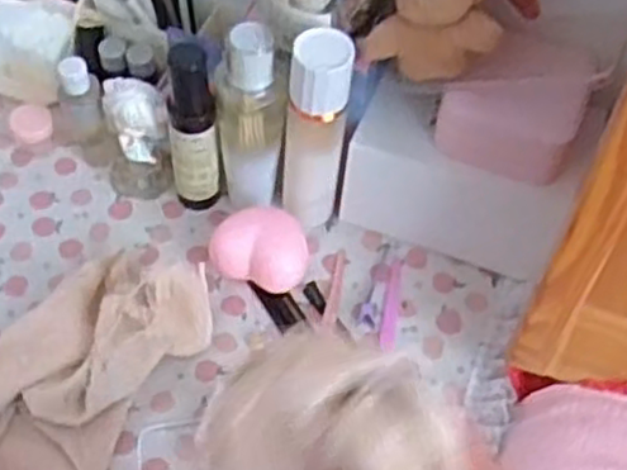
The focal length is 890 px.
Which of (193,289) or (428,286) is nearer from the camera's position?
(193,289)

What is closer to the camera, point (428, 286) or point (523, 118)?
point (523, 118)

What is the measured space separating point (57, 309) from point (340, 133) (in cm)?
24.6

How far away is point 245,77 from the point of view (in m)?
0.631

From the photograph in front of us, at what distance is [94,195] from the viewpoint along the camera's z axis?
29.80 inches

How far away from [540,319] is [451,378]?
0.106m

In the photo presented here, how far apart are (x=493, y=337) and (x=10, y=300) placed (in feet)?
1.239

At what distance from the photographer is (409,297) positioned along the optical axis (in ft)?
2.335

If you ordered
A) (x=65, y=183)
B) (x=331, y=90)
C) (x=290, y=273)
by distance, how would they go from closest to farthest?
(x=331, y=90), (x=290, y=273), (x=65, y=183)

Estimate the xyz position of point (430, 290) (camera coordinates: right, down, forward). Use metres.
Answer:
(0.093, 0.045, 0.715)

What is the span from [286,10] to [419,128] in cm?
14.3

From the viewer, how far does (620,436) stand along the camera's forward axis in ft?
1.937

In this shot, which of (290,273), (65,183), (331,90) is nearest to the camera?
(331,90)

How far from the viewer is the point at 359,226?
0.747 metres

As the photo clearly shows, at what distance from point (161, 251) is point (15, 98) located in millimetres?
213

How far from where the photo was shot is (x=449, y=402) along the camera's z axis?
2.167 feet

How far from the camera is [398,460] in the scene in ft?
0.933

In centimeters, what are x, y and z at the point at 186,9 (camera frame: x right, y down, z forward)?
(-10.7, -18.8, 76.3)

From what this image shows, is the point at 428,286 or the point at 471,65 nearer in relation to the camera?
the point at 471,65

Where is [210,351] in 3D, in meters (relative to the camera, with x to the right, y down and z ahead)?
(-0.078, 0.088, 0.665)

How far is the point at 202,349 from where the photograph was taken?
25.77 inches

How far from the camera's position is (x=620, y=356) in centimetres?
60.4

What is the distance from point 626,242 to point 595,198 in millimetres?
40
